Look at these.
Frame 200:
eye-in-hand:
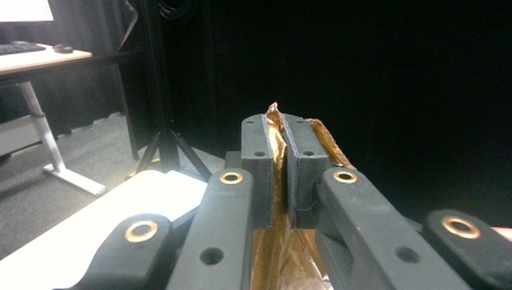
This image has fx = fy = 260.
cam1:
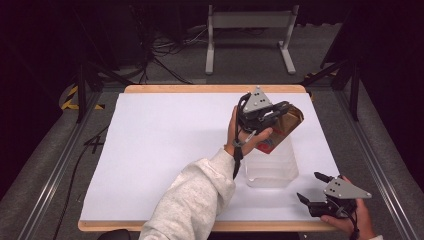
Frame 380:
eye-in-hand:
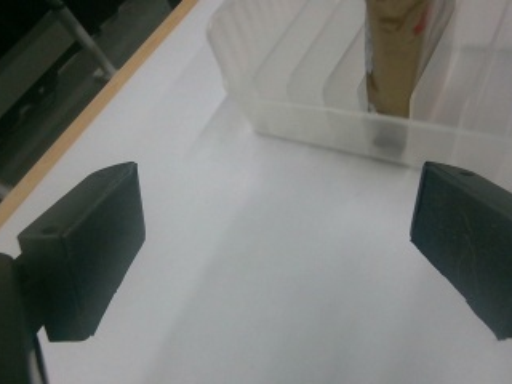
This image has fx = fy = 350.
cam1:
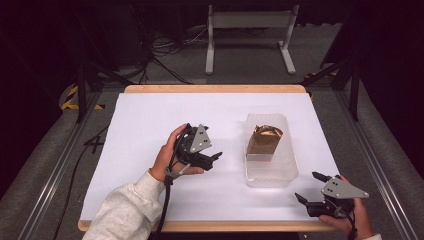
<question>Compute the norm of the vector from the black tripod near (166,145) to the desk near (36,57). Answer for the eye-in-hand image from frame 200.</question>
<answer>70.8 centimeters</answer>
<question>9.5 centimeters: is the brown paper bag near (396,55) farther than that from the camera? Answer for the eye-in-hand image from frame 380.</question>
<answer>yes</answer>
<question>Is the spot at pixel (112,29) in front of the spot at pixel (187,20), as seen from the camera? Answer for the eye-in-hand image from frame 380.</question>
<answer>no</answer>
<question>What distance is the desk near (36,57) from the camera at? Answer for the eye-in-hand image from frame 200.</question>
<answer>104.8 centimeters</answer>
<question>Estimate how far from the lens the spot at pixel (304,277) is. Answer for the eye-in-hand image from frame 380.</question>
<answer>21.5 centimeters</answer>
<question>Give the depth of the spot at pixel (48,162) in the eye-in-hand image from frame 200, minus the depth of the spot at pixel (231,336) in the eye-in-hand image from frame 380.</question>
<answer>160.2 centimeters</answer>
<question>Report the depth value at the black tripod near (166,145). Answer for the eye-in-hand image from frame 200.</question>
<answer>155.0 centimeters</answer>
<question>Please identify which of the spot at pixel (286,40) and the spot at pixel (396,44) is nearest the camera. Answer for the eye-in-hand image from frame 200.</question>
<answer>the spot at pixel (396,44)</answer>
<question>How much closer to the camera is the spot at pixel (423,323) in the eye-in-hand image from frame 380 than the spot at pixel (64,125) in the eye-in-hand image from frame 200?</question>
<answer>192.6 centimeters</answer>
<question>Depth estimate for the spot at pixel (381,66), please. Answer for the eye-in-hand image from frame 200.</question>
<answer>81.0 centimeters</answer>
